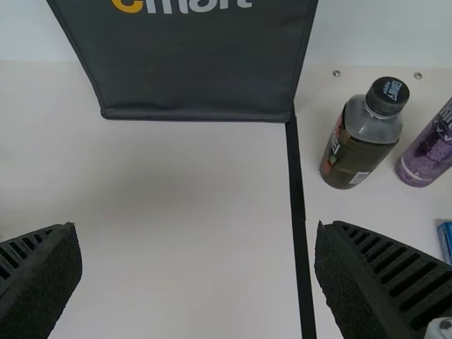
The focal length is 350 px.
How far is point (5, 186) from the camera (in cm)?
48.8
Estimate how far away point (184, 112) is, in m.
0.52
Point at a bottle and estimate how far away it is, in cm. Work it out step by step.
Position in the image: (366, 131)
Edge pixels: (337, 120), (394, 145)
Apparent size = √((394 − 337)² + (145 − 120)²) = 62 px
True size ≈ 7.0 cm
Distance = focal length × true size ÷ apparent size = 350 × 7.0 ÷ 62 = 39.5 cm
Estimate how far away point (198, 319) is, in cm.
41.7
